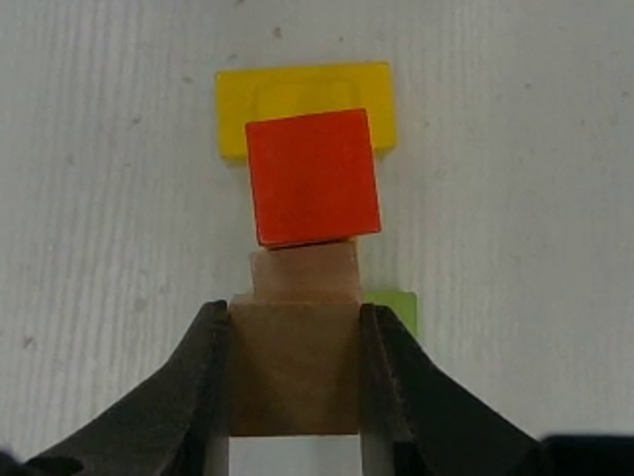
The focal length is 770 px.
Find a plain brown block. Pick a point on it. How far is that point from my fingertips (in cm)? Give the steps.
Where the fingertips would meet: pixel (303, 305), depth ≈ 14.9 cm
Plain brown block: pixel (304, 267), depth ≈ 15.1 cm
Ahead = object depth − fingertip depth = 15.1 − 14.9 = 0.2 cm
Right of the fingertips ≈ 0.0 cm
Down from the fingertips ≈ -0.7 cm
Total distance = √(ahead² + right² + down²) = √(0.2² + 0.0² + (-0.7)²) = 0.7 cm
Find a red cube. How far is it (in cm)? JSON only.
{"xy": [312, 177], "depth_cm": 15.2}
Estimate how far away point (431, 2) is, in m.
0.238
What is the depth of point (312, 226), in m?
0.151
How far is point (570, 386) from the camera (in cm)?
23.2
